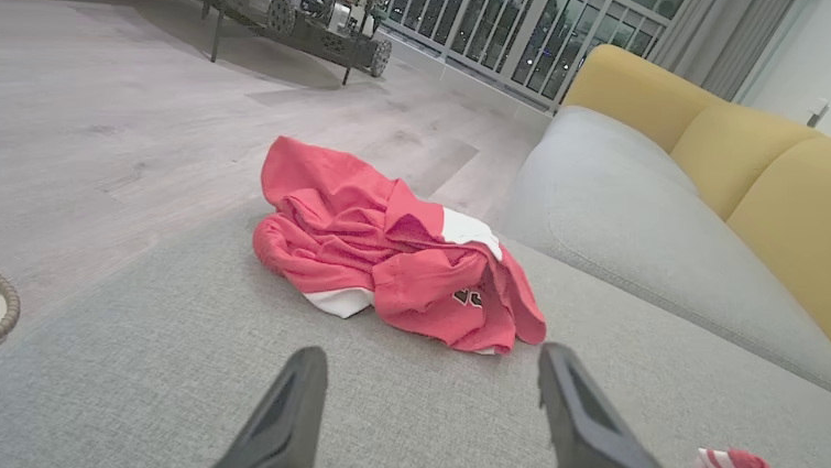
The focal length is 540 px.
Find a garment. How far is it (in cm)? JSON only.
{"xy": [367, 246], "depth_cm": 33.7}
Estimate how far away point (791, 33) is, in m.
2.963
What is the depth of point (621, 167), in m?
1.346
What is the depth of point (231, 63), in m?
2.100
